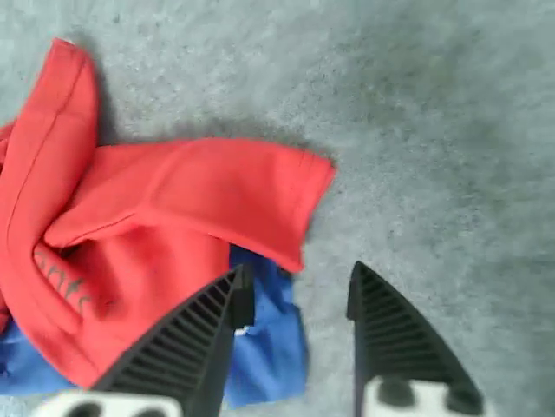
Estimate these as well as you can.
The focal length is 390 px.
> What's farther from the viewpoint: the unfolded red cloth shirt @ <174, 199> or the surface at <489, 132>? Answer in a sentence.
Of the unfolded red cloth shirt @ <174, 199> and the surface at <489, 132>, the one with the larger depth is the surface at <489, 132>.
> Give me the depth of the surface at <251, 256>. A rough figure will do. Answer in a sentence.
The surface at <251, 256> is at a depth of 23 centimeters.
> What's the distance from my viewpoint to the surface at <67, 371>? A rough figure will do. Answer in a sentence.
The surface at <67, 371> appears at a camera distance of 22 centimeters.
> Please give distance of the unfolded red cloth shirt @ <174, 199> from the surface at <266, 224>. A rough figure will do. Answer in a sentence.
The estimated distance from the surface at <266, 224> to the unfolded red cloth shirt @ <174, 199> is 5 centimeters.
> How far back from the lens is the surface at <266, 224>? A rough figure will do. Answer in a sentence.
The surface at <266, 224> appears at a camera distance of 22 centimeters.
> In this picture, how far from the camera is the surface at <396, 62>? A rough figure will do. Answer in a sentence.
The distance from the camera to the surface at <396, 62> is 23 centimeters.
